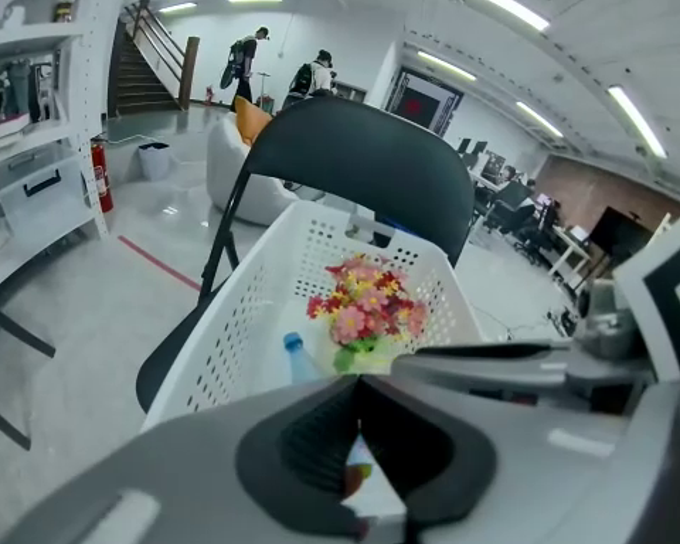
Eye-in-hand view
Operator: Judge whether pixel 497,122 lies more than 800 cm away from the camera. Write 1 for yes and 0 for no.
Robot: 0
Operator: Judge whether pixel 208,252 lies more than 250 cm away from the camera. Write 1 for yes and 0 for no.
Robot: 0
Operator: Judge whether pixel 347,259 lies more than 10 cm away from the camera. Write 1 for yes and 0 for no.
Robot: 1
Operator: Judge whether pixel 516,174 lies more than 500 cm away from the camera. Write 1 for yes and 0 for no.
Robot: 0
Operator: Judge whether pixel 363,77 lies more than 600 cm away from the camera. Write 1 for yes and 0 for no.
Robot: 0
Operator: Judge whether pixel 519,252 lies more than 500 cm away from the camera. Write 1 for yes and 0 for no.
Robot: 0
